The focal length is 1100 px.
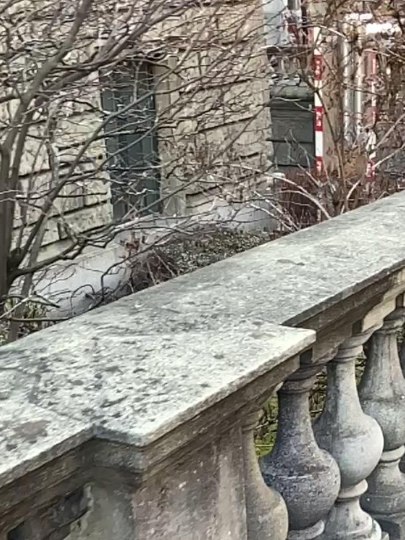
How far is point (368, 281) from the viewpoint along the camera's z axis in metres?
2.30

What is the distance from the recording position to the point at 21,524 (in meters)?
1.57

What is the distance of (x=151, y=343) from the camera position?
5.83 feet

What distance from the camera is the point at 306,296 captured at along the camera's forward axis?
207 centimetres

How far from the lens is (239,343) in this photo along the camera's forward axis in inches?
70.0

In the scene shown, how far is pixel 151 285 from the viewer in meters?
2.14

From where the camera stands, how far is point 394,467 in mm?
2873
